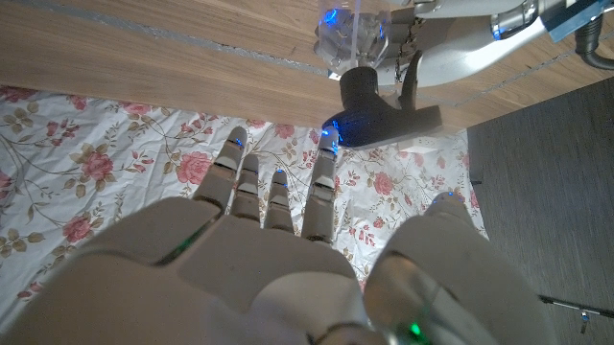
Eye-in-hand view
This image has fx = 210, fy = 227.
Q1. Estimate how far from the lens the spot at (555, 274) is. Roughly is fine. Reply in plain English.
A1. The camera is 1.35 m from the spot at (555, 274).

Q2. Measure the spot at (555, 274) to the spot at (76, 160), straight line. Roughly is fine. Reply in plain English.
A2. I'd say 2.31 m.

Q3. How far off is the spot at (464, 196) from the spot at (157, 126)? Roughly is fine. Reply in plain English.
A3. About 1.05 m apart.

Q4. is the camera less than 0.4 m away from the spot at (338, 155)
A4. no

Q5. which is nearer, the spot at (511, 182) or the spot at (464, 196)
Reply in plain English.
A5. Going with the spot at (464, 196).

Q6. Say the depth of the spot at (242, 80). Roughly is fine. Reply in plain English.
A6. 0.44 m or so.

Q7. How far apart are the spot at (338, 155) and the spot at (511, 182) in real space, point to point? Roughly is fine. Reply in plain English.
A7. It's about 1.58 m.

